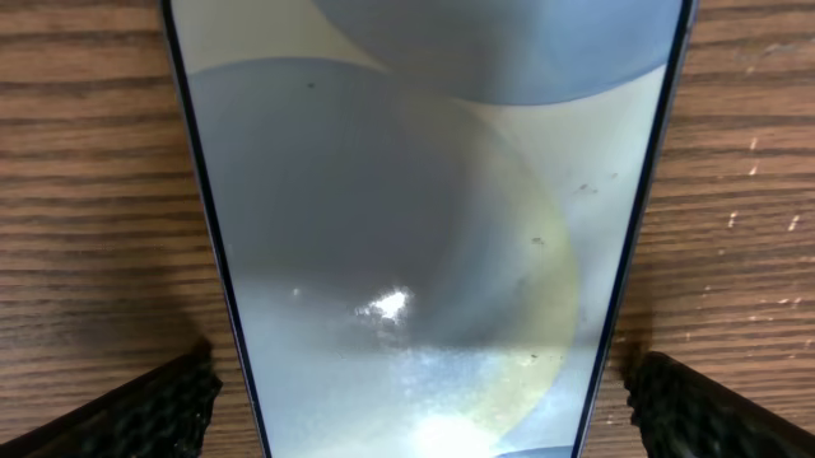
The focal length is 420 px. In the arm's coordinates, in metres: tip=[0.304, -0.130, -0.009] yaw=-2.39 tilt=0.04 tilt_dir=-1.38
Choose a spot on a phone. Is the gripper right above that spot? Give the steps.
Phone: at (425, 132)
Going straight down, the gripper lands at: (404, 374)
Gap right in the image ~ 0.003 m
Gap up in the image ~ 0.056 m
Image right, in the arm's axes = (cos(yaw), sin(yaw)) = (cos(-2.39), sin(-2.39)) = (-0.731, -0.683)
Image up, in the arm's axes = (-sin(yaw), cos(yaw)) = (0.683, -0.731)
Move = gap right * image right + gap up * image up = 0.003 * (-0.731, -0.683) + 0.056 * (0.683, -0.731) = (0.036, -0.043) m
New position = tip + move = (0.304, -0.130) + (0.036, -0.043) = (0.340, -0.173) m
Distance to move = sqrt(0.036**2 + (-0.043)**2) = 0.056 m
Lined up (within 0.02 m)? 0.056 >= 0.02, so no
